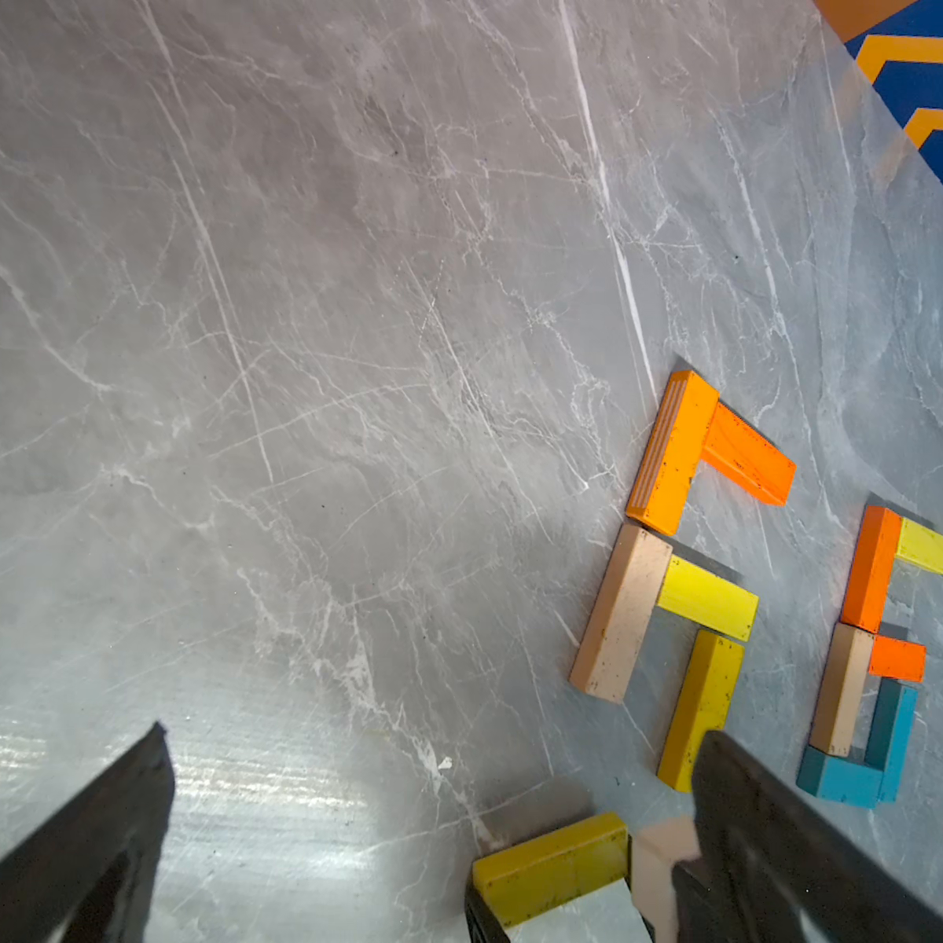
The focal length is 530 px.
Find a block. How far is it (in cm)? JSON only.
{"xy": [640, 555], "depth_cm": 29.2}
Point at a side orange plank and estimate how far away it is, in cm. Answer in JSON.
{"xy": [875, 552], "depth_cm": 40.5}
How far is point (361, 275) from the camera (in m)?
0.229
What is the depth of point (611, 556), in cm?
30.0
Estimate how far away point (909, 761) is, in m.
0.469
